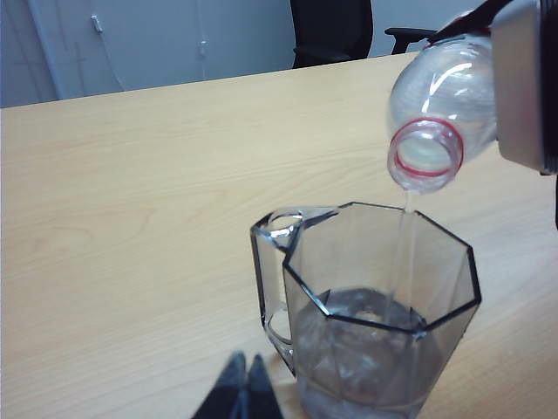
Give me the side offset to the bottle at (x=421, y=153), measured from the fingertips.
Right 7.1cm
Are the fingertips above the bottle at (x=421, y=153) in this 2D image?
No
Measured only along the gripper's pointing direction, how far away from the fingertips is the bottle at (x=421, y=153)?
About 11.0cm
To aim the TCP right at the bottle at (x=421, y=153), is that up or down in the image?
Up
